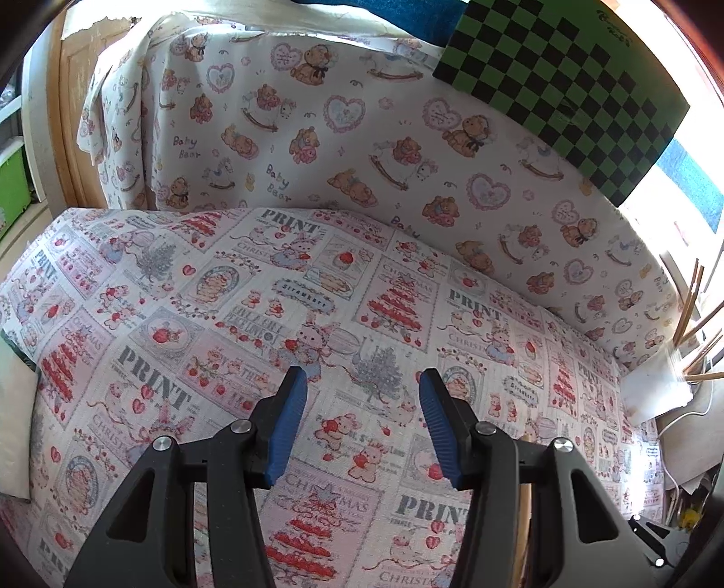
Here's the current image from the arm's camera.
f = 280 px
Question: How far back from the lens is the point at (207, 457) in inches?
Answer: 2.5 inches.

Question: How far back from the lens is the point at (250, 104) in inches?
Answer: 7.3 inches.

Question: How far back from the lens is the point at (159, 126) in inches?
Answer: 7.4 inches.

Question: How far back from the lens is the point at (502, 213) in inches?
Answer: 8.0 inches.

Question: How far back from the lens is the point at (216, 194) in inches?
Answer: 10.5 inches.

